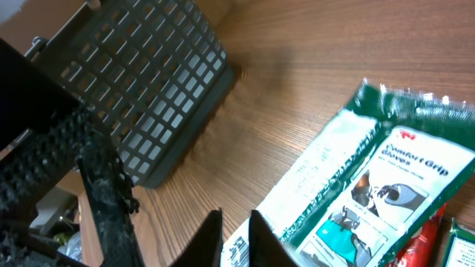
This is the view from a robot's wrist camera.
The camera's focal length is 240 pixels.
Operator: Give the coordinates of the long green plastic pack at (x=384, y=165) relative to where the fingertips meet when the gripper is closed, in metres, camera axes x right, y down, z forward.
Robot: (0.138, -0.005, 0.125)
Operator: If the gripper's fingertips are the origin and the axes are the camera's (x right, y down, z forward), what are the green package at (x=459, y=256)'s coordinates in metres?
Robot: (0.144, 0.045, 0.059)
